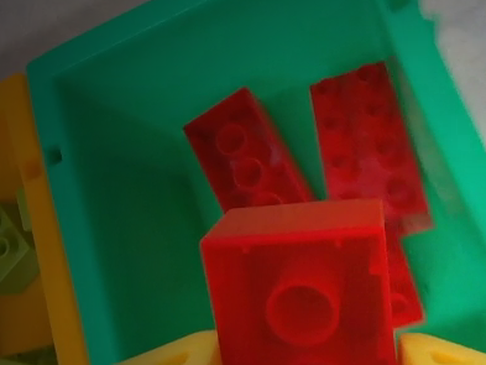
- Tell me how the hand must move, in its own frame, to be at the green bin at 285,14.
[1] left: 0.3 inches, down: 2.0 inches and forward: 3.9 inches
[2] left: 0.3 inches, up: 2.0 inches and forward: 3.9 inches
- [2] left: 0.3 inches, up: 2.0 inches and forward: 3.9 inches
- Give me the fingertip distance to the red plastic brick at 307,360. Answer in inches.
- 0.3 inches
